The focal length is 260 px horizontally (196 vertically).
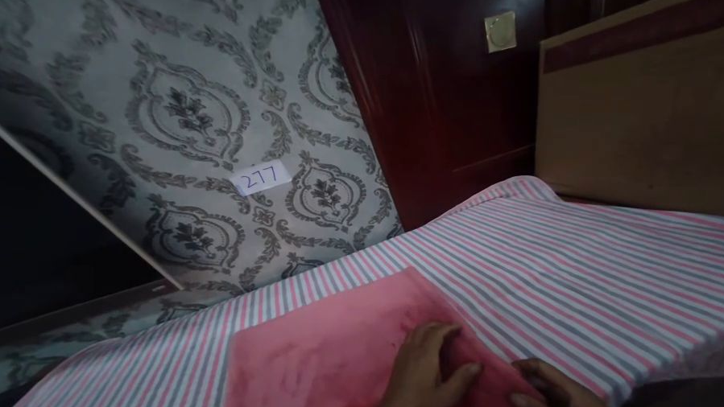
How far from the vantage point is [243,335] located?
0.42 m

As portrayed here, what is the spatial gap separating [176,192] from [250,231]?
199 mm

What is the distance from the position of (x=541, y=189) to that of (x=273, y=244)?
0.84 meters

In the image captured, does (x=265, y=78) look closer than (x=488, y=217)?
Yes

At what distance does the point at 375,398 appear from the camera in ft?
0.90

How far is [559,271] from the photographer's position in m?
0.49

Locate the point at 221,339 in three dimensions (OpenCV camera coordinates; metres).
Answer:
(-0.300, 0.382, 0.510)

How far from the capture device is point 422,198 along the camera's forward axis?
81.4 cm

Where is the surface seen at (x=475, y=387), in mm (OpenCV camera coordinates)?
(119, 253, 253)

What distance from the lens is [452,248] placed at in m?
0.63

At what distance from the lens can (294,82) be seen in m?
0.59

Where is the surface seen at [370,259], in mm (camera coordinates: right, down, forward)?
(23, 196, 668)

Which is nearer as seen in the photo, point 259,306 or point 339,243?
point 259,306

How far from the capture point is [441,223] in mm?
783

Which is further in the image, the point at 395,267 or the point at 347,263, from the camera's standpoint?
the point at 347,263

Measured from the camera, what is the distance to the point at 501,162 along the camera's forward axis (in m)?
0.96

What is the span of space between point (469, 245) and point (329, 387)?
0.48 metres

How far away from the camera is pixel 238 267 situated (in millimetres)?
678

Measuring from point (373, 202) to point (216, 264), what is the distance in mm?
479

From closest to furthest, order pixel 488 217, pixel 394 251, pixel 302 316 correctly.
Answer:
pixel 302 316
pixel 394 251
pixel 488 217

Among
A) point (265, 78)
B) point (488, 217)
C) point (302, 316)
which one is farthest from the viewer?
point (488, 217)

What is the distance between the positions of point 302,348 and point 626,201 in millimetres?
855

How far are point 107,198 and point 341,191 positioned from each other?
0.53 meters
